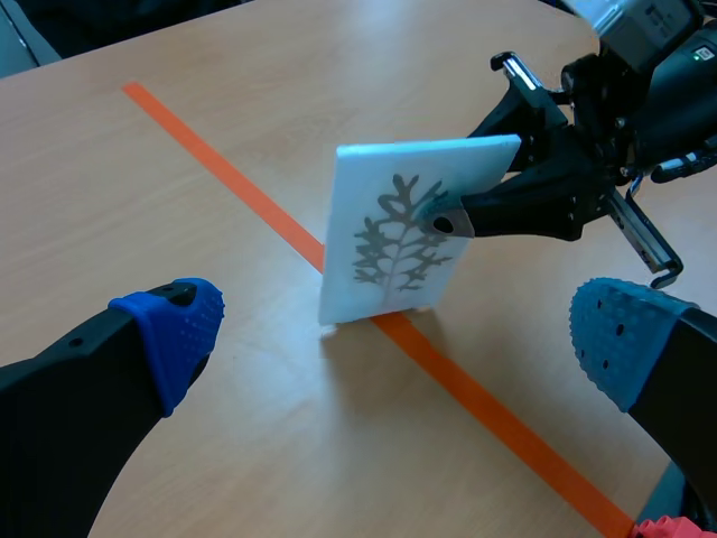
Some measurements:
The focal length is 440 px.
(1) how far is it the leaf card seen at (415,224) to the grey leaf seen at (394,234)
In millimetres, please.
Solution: I'd say 12 millimetres.
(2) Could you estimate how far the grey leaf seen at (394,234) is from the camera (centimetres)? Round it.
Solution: Depth: 24 centimetres.
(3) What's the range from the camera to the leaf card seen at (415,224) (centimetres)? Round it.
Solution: Roughly 24 centimetres from the viewpoint.
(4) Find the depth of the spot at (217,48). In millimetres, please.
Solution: About 505 millimetres.
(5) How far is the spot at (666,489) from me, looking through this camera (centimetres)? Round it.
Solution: Its depth is about 26 centimetres.
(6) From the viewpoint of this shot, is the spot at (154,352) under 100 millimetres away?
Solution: Yes
